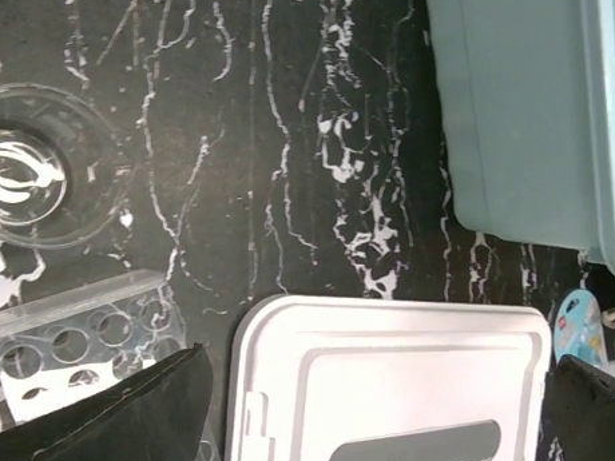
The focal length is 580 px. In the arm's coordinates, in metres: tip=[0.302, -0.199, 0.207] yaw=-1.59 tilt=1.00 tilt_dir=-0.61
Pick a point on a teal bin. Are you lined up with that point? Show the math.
Teal bin: pixel (598, 58)
Where the gripper would land if lowered straight down: (137, 296)
Gap right in the image ≈ 0.181 m
Gap up in the image ≈ 0.119 m
Image right, in the arm's axes = (cos(yaw), sin(yaw)) = (cos(-1.59), sin(-1.59)) = (-0.019, -1.000)
Image up, in the arm's axes = (-sin(yaw), cos(yaw)) = (1.000, -0.019)
Move = gap right · image right + gap up · image up = 0.181 · (-0.019, -1.000) + 0.119 · (1.000, -0.019) = (0.116, -0.183) m
New position = tip + move = (0.302, -0.199) + (0.116, -0.183) = (0.418, -0.382) m
Length of the move = √(0.116² + (-0.183)²) = 0.217 m
Lined up (within 0.02 m)? 0.217 ≥ 0.02, so no
